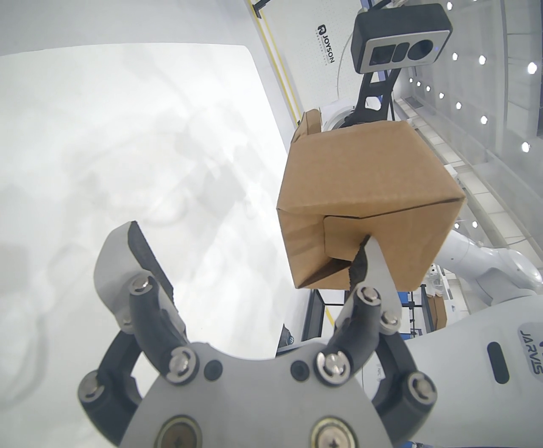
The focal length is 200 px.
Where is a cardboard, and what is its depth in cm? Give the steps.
Location: (353, 182)
Edges: (279, 195), (455, 218)
Size in the image = √((455 - 279)² + (218 - 195)²) = 177 px
True size ≈ 8.4 cm
Distance from the camera = focal length × true size / size in the image = 200 × 8.4 / 177 = 9.5 cm
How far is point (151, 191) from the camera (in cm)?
24.3
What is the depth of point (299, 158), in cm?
13.1
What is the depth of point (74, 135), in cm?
18.0
